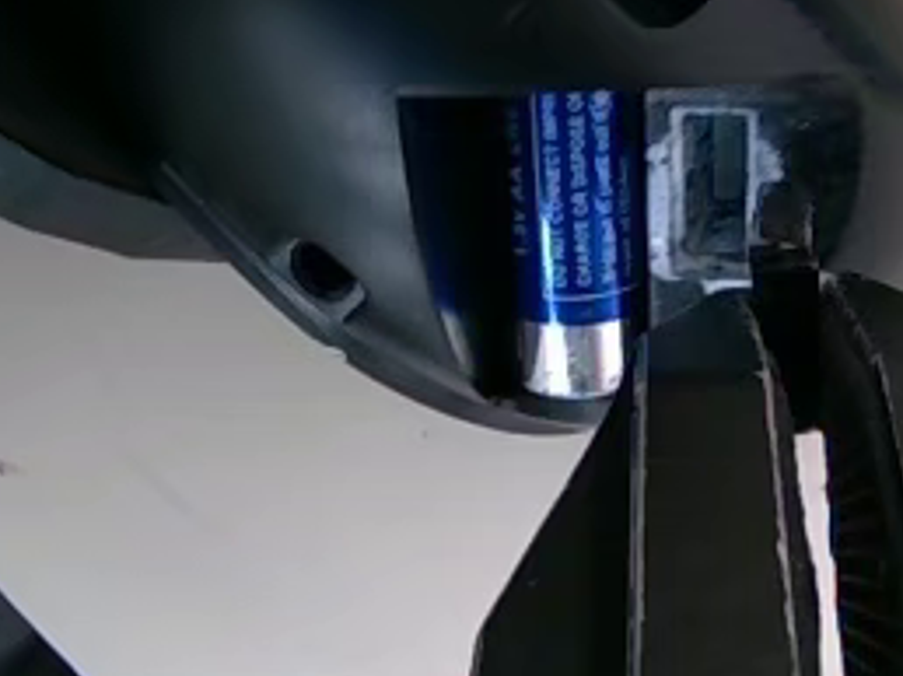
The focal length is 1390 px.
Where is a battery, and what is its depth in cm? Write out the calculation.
Location: (575, 138)
Opposite edges: (512, 245), (635, 245)
Size in the image = 635 − 512 = 123 px
Physical size ≈ 1.1 cm
Distance = focal length × physical size / size in the image = 1390 × 1.1 / 123 = 12.4 cm
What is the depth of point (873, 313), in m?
0.091
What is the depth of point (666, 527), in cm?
6.9
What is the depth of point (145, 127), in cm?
11.8
